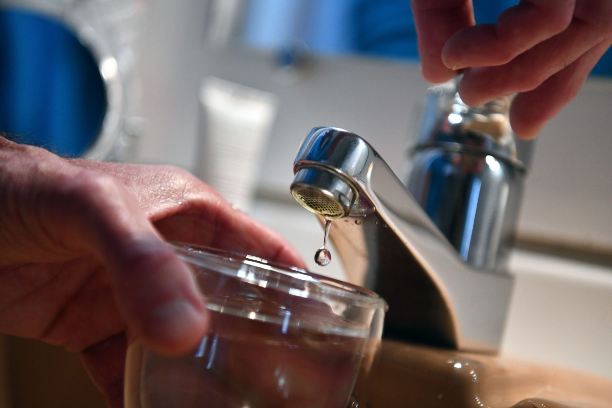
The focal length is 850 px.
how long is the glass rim It's about 7.7 cm long.
